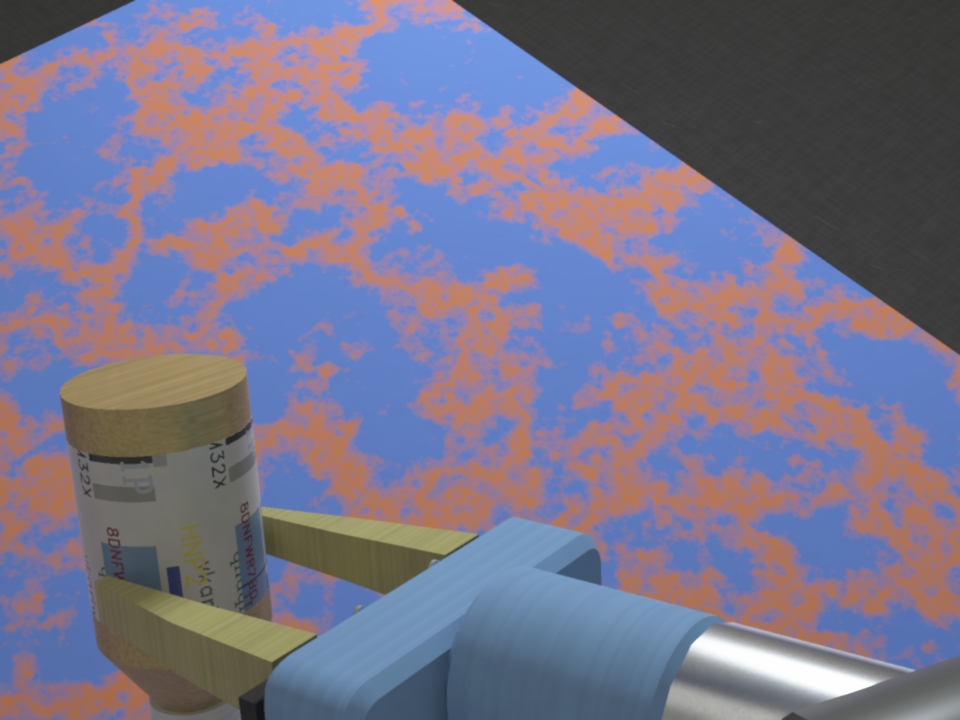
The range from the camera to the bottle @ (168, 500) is 408 mm.
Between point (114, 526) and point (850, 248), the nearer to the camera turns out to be point (114, 526).
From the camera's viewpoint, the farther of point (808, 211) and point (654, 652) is point (808, 211).
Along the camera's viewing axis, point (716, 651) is 318 mm out.
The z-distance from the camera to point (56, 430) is 688 mm.
